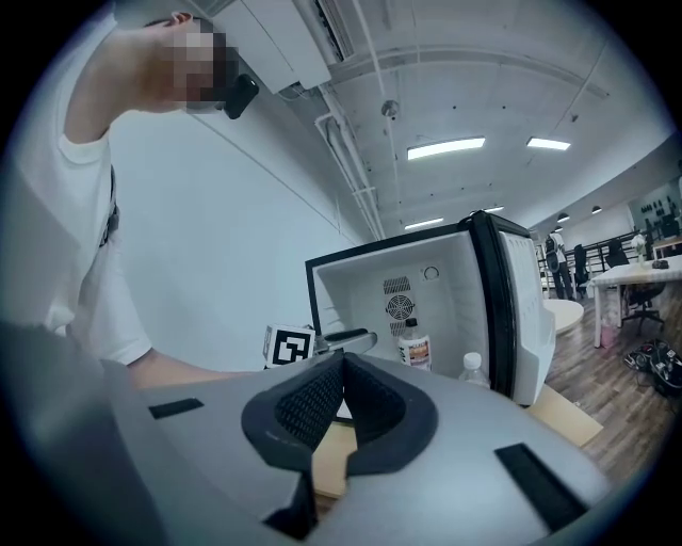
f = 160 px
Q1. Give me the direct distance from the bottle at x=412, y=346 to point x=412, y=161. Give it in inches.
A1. 151.1 inches

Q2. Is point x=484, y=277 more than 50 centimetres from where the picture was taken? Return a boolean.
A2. false

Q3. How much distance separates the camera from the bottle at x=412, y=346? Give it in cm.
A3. 35.5 centimetres

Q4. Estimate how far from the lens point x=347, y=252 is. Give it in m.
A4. 0.377 metres

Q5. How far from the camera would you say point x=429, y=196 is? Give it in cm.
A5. 436.8 centimetres

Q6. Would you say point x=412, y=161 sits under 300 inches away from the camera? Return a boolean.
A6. true

